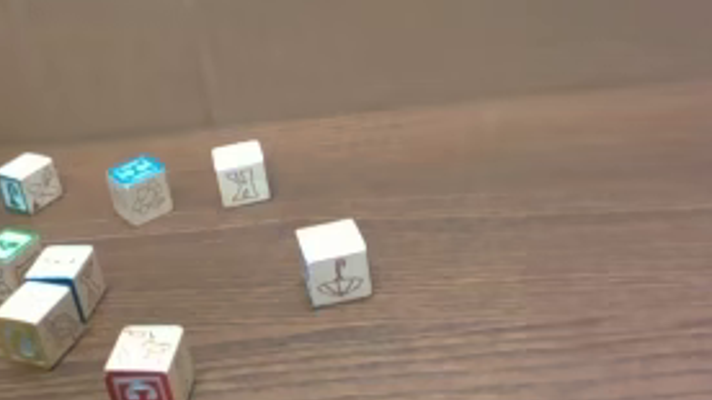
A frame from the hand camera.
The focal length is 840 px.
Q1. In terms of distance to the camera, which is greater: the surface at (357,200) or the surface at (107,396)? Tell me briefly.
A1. Farther: the surface at (357,200)

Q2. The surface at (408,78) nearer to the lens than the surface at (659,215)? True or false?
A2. False.

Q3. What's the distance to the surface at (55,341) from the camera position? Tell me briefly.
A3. Looks like 0.40 m.

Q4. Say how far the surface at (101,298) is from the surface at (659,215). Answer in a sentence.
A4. It's about 0.30 m.

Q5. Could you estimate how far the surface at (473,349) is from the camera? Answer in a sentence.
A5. The camera is 0.39 m from the surface at (473,349).

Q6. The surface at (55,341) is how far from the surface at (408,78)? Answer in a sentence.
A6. It comes to 0.33 m.

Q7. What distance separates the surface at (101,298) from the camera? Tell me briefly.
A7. About 0.45 m from the camera.

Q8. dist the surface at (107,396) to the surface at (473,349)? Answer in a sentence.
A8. My estimate is 0.17 m.

